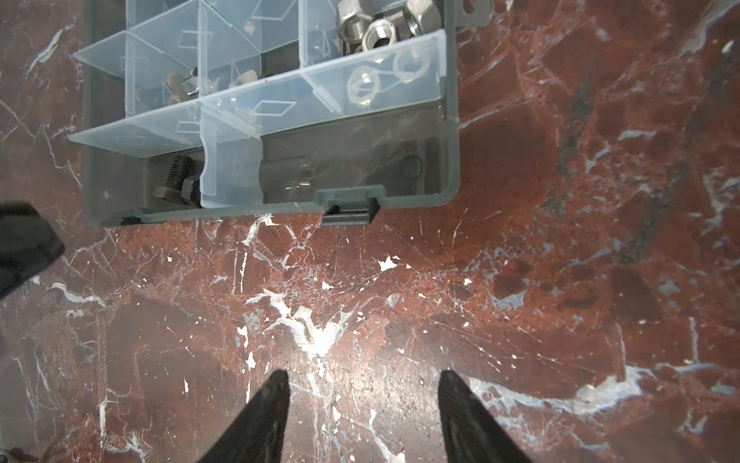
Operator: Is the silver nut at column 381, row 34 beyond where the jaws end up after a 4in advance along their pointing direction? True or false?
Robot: True
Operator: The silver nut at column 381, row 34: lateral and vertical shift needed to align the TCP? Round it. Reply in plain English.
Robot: Just 1in to the right and 5in up.
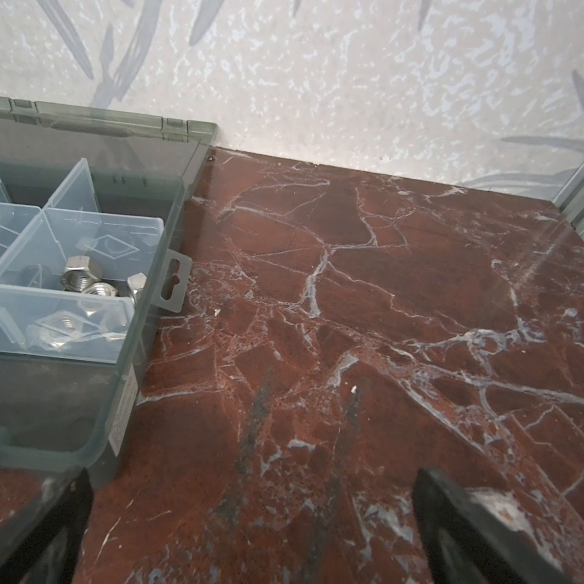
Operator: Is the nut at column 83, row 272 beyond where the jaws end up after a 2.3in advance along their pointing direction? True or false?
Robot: True
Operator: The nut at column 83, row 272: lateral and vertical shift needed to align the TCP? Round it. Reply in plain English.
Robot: Just 4in to the left and 0in up.
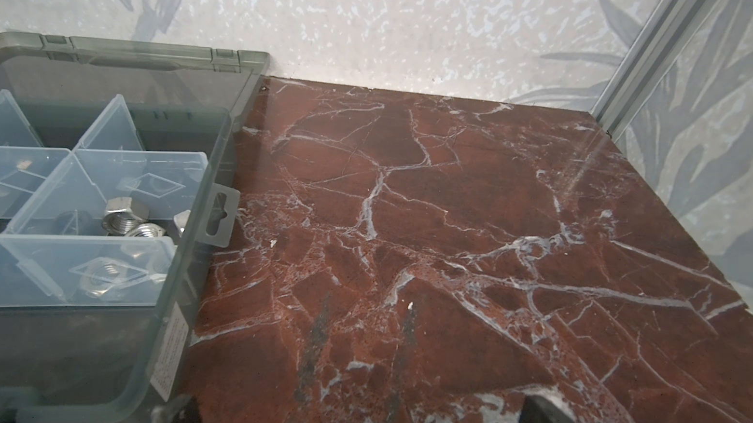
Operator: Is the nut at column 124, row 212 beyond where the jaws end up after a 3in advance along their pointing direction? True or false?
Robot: True
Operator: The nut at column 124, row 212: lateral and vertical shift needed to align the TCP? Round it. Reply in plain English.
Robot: Just 6in to the left and 0in up.
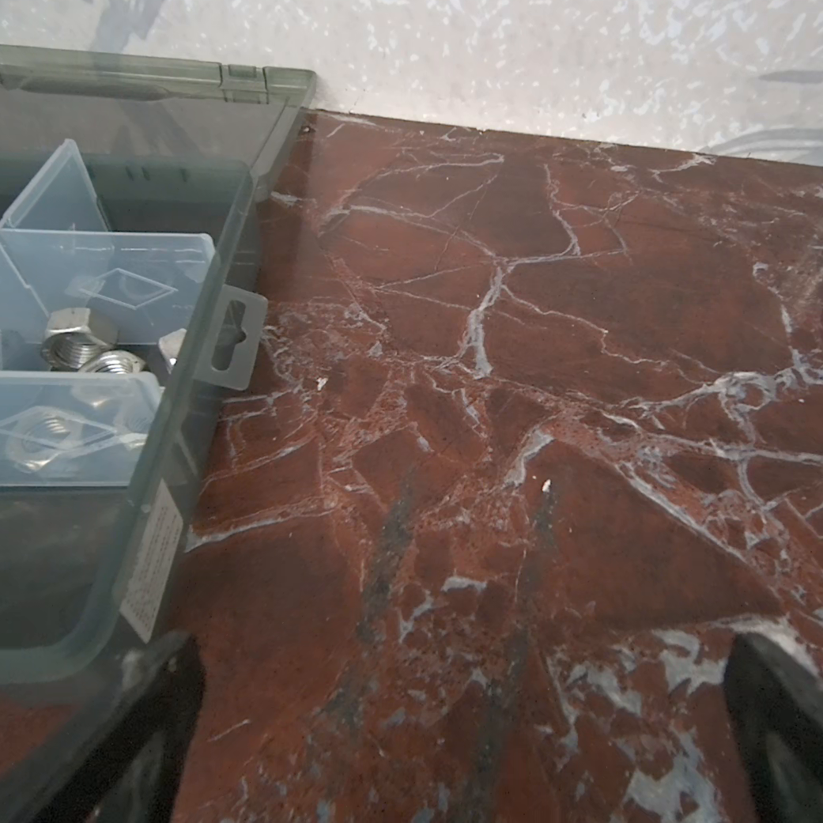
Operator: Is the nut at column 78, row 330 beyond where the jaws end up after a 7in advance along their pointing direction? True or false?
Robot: False
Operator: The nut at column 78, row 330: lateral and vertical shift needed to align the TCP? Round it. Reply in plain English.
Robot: Just 6in to the left and 0in up.
